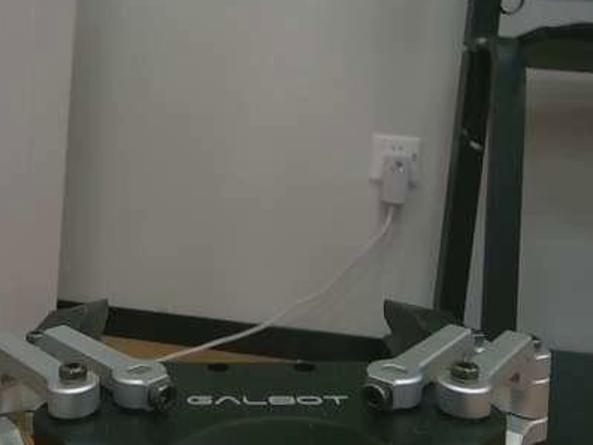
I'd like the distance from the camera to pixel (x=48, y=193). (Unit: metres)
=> It's about 0.774 metres away.
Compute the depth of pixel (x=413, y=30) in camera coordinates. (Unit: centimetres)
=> Somewhere near 105.1 centimetres.
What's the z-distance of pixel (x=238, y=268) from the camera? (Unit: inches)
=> Its depth is about 43.7 inches.
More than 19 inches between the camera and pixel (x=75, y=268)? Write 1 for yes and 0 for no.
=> 1
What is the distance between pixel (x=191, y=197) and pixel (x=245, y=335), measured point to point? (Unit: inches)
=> About 10.9 inches, straight-line.
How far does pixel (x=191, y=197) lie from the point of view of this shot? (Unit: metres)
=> 1.089 metres, roughly.
